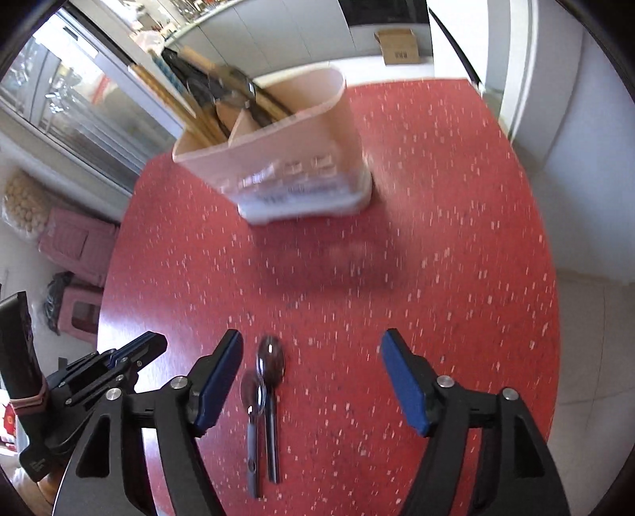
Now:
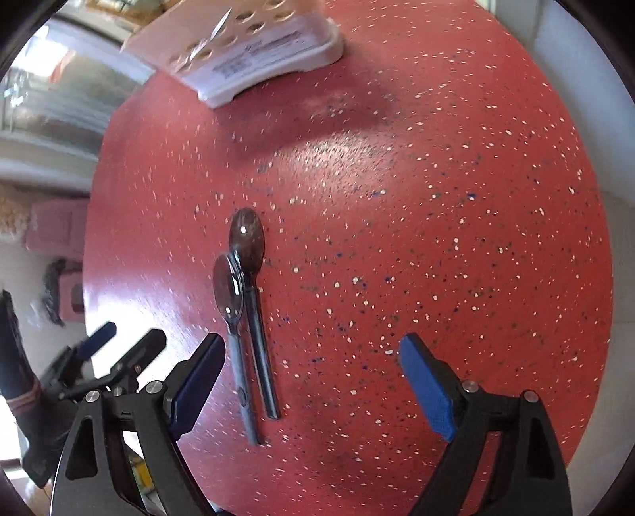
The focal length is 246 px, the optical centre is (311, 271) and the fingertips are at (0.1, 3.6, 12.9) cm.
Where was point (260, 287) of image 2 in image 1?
[278, 396]
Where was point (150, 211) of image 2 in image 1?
[183, 298]
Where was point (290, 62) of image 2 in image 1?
[324, 207]
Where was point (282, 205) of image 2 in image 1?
[303, 342]
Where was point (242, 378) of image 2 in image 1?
[253, 453]
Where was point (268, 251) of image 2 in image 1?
[287, 373]
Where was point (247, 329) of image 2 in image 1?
[262, 421]
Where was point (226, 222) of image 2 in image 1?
[255, 341]
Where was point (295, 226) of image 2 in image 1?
[310, 360]
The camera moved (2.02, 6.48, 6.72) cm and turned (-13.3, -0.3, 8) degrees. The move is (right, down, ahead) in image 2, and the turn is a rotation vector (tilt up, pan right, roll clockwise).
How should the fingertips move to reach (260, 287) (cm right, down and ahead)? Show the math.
Match in image 1: (278, 396)
Lens distortion: too large to triangulate
Depth ~ 18.5 cm
Right of the camera ~ -4.0 cm
Down from the camera ~ 1.2 cm
Offset = (right, down, depth) - fingertips = (-4.0, 1.2, 18.5) - (0.1, 3.6, 12.9) = (-4.1, -2.4, 5.6) cm
Would the fingertips close on that exact spot? no
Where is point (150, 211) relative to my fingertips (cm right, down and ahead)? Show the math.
Match in image 1: (183, 298)
Lens distortion: too large to triangulate
Depth ~ 24.6 cm
Right of the camera ~ -19.8 cm
Down from the camera ~ -7.4 cm
Offset = (right, down, depth) - fingertips = (-19.8, -7.4, 24.6) - (0.1, 3.6, 12.9) = (-19.9, -11.0, 11.7) cm
Would the fingertips close on that exact spot? no
